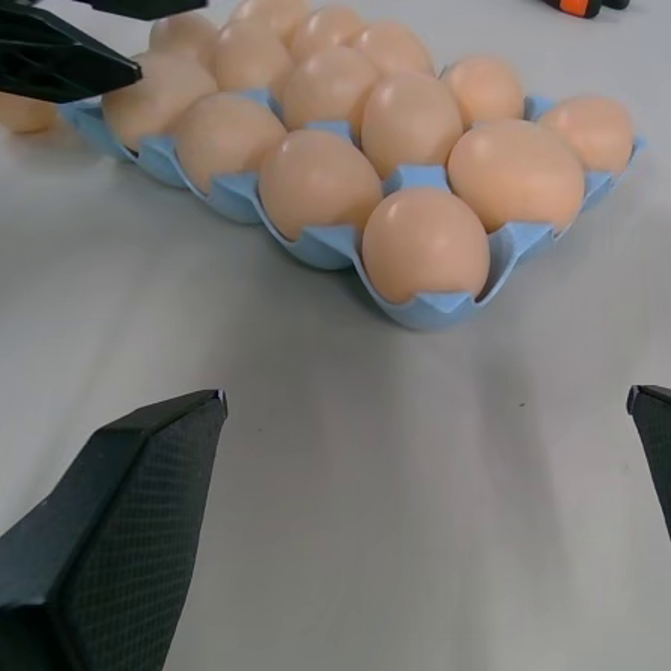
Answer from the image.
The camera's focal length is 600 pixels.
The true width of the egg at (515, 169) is 4.7 cm.
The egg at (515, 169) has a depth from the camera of 20.4 cm.
